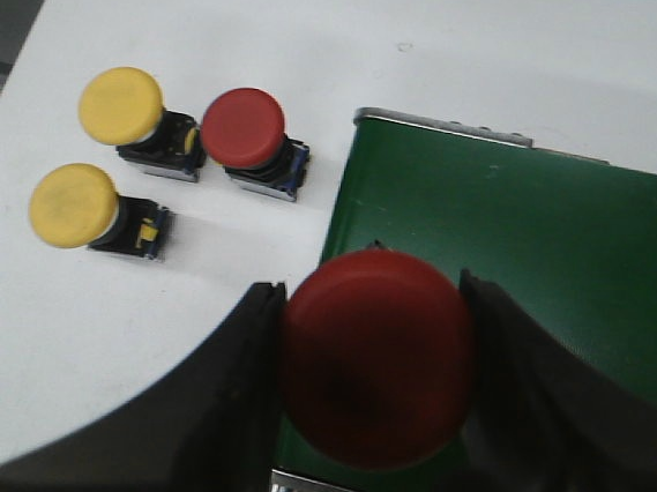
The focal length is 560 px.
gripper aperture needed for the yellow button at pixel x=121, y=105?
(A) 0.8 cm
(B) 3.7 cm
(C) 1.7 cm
(B)

